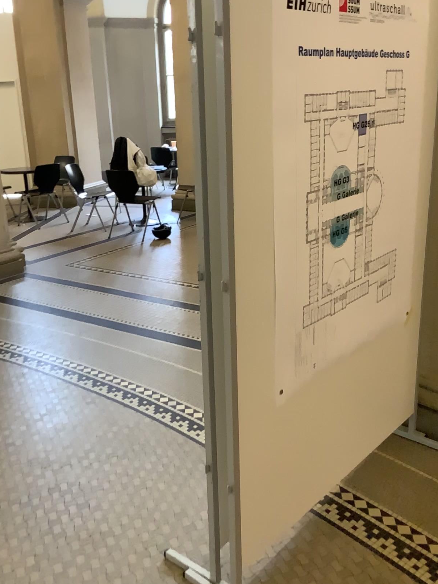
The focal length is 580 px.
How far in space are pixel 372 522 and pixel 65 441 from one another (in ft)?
4.59

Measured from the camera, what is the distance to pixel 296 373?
1802 mm

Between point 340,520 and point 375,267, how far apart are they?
93 cm

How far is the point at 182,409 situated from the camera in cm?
297

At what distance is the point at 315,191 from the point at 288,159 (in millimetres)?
175

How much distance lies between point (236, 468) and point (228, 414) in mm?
176

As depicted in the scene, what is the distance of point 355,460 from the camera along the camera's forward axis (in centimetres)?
229

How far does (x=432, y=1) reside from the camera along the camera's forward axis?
206cm

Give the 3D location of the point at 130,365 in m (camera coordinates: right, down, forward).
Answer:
(-0.53, 0.44, 3.48)

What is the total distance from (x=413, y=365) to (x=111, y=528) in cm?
142

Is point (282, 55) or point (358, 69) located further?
point (358, 69)

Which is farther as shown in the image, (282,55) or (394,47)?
(394,47)

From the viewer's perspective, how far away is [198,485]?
7.80ft

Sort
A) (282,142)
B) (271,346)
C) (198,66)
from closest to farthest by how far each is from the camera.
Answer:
1. (198,66)
2. (282,142)
3. (271,346)

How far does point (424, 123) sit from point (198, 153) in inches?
43.7

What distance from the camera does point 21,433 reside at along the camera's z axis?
2788mm

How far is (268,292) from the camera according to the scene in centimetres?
161

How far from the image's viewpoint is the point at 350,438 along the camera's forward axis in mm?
2206

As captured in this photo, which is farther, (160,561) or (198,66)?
(160,561)

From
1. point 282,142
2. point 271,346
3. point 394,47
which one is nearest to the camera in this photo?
point 282,142

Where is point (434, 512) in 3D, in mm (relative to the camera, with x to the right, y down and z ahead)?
(801, 816, 2195)

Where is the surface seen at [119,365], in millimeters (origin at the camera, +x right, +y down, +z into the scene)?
(-596, 441, 3485)

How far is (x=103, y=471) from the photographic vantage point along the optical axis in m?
2.49
